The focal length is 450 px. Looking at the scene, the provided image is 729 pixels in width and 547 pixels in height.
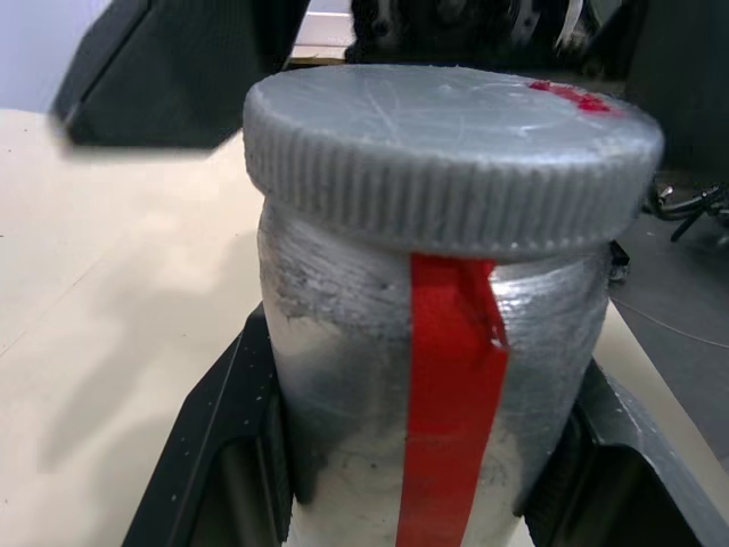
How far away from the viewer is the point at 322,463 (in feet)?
0.20

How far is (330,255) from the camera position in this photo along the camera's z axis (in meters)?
0.05

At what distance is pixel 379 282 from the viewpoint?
0.172ft

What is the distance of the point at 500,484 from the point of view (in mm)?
61

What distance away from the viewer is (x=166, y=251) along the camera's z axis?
0.36m

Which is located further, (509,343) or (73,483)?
(73,483)

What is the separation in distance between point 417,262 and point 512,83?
0.04m

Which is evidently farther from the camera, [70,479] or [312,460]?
[70,479]

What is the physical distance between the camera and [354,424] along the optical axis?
57 millimetres

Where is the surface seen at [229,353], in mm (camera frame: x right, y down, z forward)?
(-21, 12, 69)

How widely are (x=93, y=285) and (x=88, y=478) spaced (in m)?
0.16

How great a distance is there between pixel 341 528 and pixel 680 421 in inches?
10.63

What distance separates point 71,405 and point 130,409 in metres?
0.03

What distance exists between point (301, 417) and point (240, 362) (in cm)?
1.3

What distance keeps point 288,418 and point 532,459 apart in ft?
0.11

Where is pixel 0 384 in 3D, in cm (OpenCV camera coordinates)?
(-20.5, 6.2, 25.0)

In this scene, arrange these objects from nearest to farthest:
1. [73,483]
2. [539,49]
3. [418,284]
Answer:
[418,284] < [539,49] < [73,483]

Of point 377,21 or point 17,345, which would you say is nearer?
point 377,21

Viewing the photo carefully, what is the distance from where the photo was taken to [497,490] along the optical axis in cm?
6.1

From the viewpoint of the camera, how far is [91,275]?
1.092 feet

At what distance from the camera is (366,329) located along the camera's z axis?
0.05 meters

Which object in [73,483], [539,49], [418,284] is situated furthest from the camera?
[73,483]

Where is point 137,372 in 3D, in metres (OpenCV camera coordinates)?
(-0.133, 0.057, 0.261)
